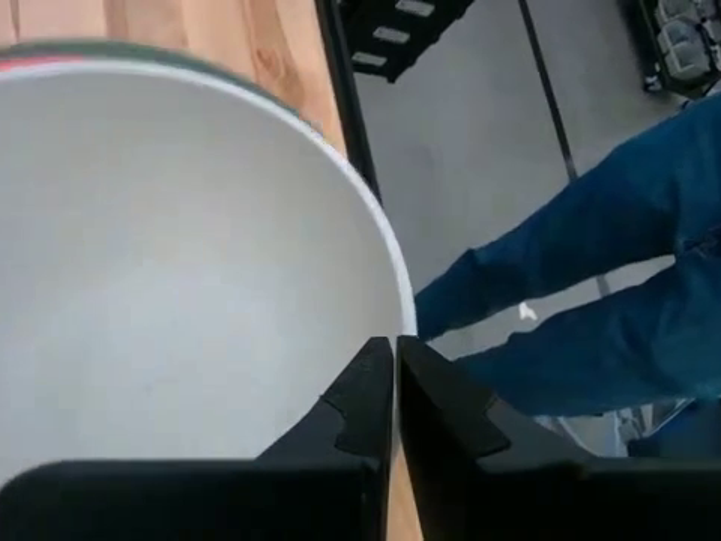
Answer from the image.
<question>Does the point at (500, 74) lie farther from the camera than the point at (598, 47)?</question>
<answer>No.</answer>
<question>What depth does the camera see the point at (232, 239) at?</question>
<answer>Depth: 6.2 in.</answer>
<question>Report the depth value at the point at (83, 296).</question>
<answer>Depth: 6.1 in.</answer>
